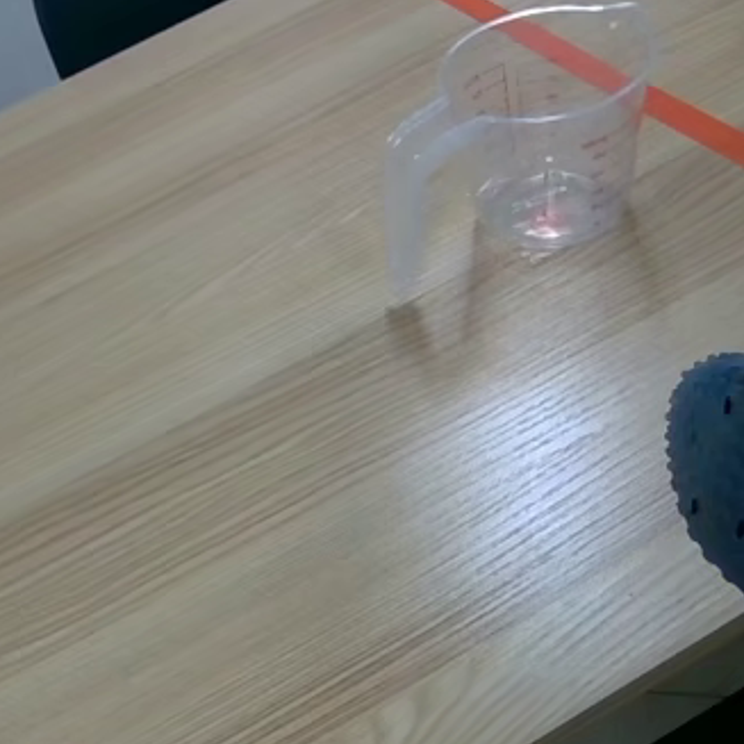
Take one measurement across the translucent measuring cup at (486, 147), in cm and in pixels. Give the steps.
Physical size ≈ 11.2 cm
Edge pixels: (384, 181), (644, 96)
Size in pixels = √((644 - 384)² + (181 - 96)²) = 274 px
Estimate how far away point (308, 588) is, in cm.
34.4
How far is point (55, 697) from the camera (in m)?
0.34
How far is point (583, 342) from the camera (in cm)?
38.6
